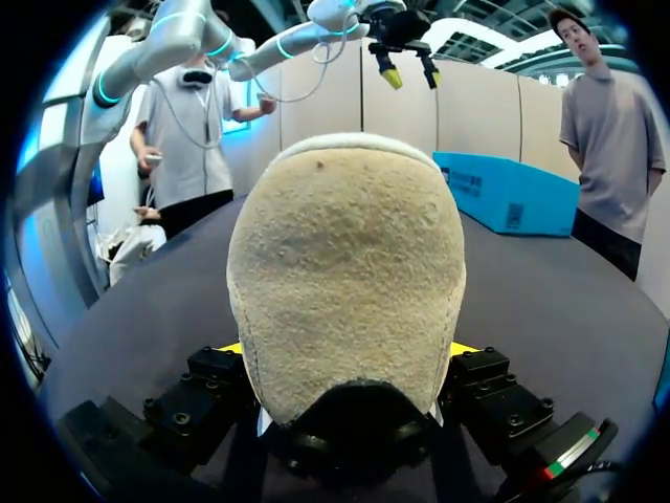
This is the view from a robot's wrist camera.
If you measured from the camera, would the surface at (519, 298) or the surface at (469, 264) be closer? Answer in a sentence. Answer: Pretty sure it's the surface at (519, 298).
is the surface at (483, 294) nearer to camera compared to the surface at (262, 122)
Write 1 for yes and 0 for no. Answer: 1
Okay, the surface at (450, 163) versus the surface at (271, 231): which one's closer to the camera? Answer in a sentence. Answer: The surface at (271, 231) is nearer the lens.
Estimate the distance between the camera and the surface at (392, 351). Answer in a sentence. Answer: I'd say 5.0 cm.
Taking depth into account, what's the distance between the surface at (392, 351) and the surface at (262, 122)? Tell me briefly. Answer: roughly 210.9 cm
